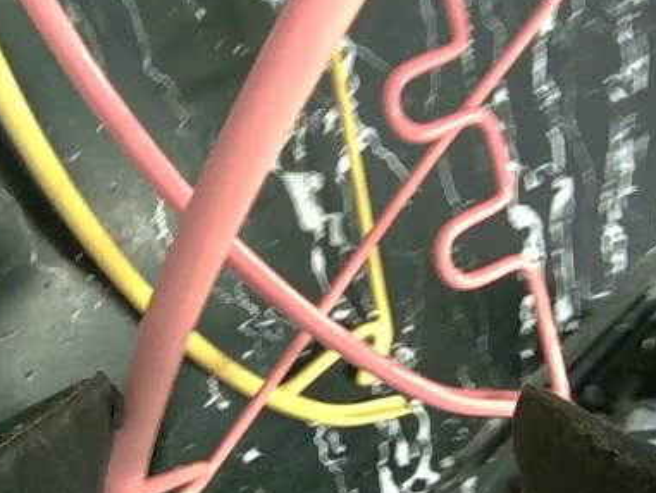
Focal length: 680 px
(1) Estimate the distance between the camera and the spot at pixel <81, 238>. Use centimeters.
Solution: around 20.8 cm
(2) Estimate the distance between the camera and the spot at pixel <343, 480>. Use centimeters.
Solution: around 30.8 cm
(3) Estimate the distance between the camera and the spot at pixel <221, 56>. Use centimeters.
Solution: around 23.9 cm
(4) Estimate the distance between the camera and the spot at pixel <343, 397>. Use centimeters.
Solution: around 30.1 cm
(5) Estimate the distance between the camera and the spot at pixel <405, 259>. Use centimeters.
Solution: around 32.0 cm
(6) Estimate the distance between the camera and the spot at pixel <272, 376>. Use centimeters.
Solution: around 26.7 cm
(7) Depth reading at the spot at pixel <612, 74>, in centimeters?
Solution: around 44.1 cm
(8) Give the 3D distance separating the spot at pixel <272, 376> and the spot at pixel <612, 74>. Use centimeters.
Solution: around 31.1 cm
